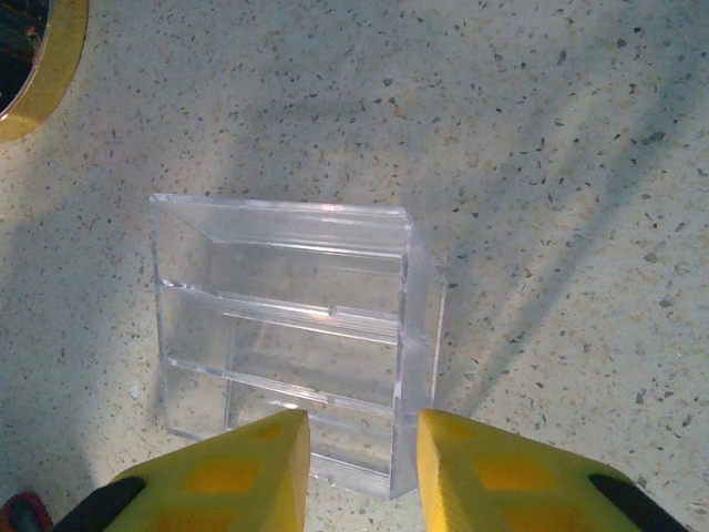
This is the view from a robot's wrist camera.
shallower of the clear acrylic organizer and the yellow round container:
The clear acrylic organizer
